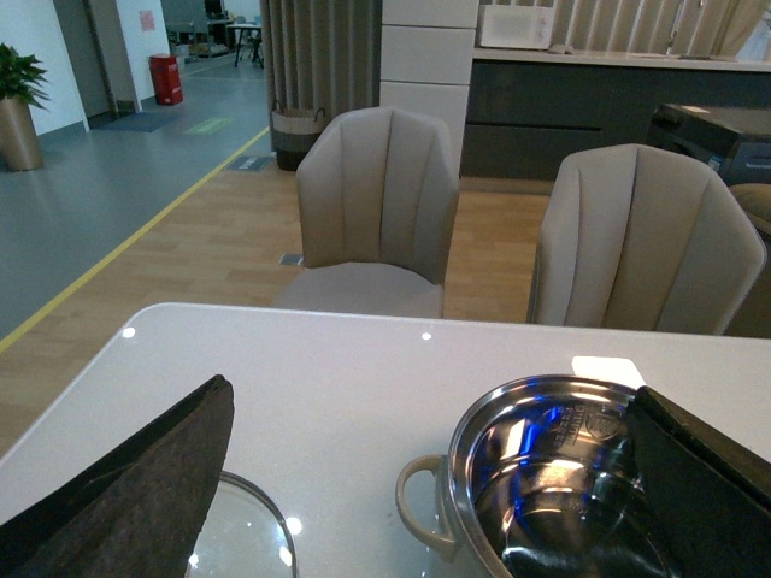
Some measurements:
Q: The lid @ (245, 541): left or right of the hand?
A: Left
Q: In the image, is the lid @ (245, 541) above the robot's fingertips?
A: No
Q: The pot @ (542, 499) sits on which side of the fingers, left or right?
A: Right
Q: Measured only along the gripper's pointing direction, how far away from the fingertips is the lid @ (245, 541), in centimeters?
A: Approx. 19.0cm
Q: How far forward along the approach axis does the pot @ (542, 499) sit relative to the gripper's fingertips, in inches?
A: Approx. 7.8in
